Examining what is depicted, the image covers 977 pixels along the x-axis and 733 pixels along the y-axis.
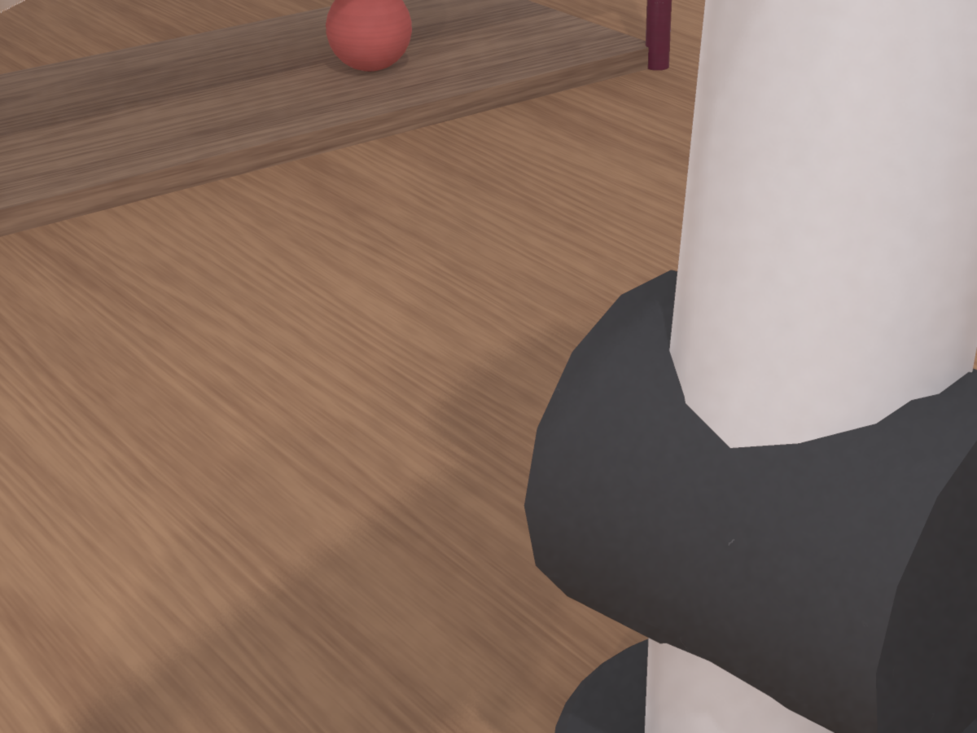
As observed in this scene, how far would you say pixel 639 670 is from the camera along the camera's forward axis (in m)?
0.532

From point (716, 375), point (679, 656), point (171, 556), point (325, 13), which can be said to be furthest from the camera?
point (325, 13)

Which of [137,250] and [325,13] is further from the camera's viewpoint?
[325,13]

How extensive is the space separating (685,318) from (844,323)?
4.6cm

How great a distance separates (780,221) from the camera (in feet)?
1.292

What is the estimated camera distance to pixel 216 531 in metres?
0.668

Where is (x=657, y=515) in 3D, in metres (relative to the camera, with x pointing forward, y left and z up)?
(0.431, -0.043, -0.038)

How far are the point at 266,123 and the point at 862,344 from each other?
2.280 feet

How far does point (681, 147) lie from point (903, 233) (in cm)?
66.1

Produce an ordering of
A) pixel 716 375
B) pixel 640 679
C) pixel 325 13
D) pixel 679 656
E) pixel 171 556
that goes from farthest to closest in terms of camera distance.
pixel 325 13 > pixel 171 556 > pixel 640 679 > pixel 679 656 > pixel 716 375

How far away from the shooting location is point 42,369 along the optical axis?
79.0 cm

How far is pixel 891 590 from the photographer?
0.389 metres

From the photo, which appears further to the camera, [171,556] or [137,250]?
[137,250]

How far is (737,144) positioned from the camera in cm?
39.7

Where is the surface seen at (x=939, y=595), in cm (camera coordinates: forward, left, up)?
(40.9, -10.9, -5.5)

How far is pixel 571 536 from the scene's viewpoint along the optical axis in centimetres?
45.2

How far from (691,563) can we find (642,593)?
2.3 cm

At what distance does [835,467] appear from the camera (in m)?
0.404

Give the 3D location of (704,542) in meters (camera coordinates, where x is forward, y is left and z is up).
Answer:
(0.422, -0.054, -0.044)

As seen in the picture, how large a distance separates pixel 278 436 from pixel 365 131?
1.196 feet

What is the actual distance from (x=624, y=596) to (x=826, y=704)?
2.48 inches

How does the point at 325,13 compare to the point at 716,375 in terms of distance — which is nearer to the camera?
the point at 716,375

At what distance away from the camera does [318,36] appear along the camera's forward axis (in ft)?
3.942
